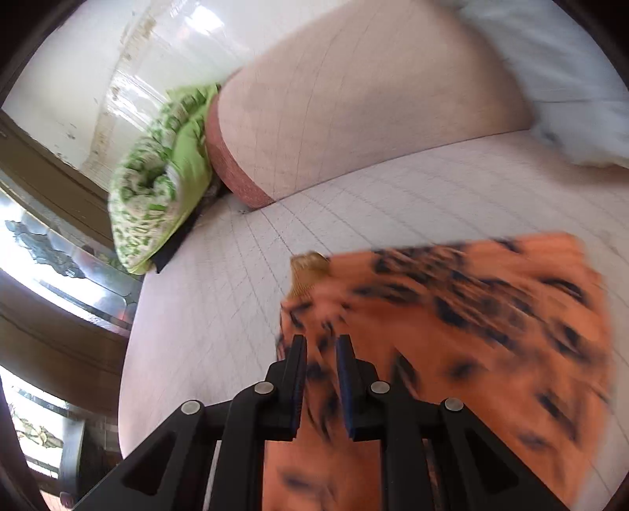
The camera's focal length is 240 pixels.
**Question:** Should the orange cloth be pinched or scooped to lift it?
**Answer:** Pinched

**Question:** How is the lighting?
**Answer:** Daylight comes in from the windows at the left, leaving bright, washed-out patches there.

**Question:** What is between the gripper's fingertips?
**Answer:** Nothing

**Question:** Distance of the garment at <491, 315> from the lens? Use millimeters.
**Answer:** 105 millimeters.

